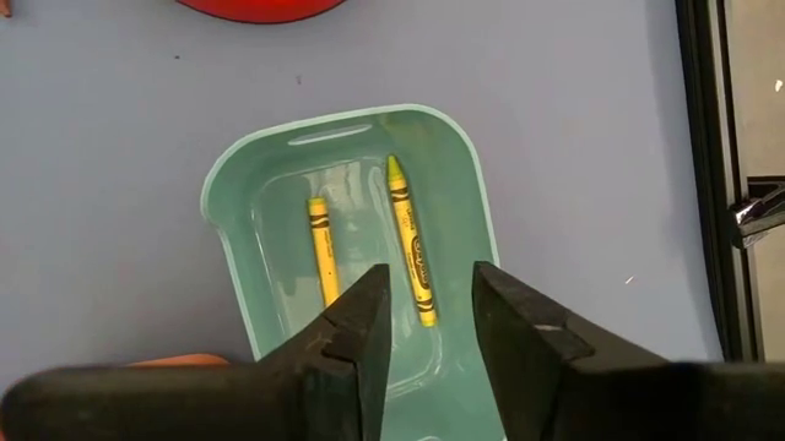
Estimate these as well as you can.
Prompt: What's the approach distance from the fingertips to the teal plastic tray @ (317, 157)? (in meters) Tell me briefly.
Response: I'd say 0.09 m.

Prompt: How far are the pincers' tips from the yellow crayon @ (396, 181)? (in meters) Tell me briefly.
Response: About 0.10 m straight-line.

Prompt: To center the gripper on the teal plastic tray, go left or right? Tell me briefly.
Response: I'm going with left.

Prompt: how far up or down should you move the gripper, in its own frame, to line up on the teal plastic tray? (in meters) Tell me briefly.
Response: It's 0.02 m up.

